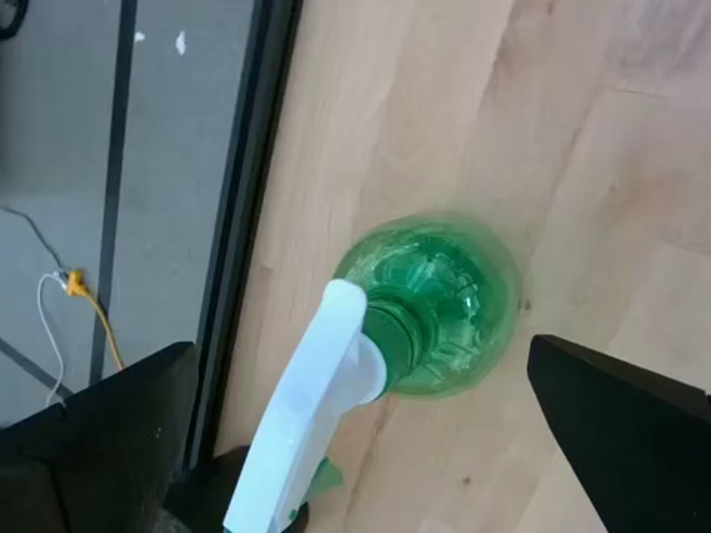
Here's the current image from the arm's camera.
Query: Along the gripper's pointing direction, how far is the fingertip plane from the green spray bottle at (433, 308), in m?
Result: 0.074 m
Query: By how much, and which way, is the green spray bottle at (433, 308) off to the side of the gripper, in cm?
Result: 3.6 cm to the right
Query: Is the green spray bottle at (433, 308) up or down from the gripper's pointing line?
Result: down
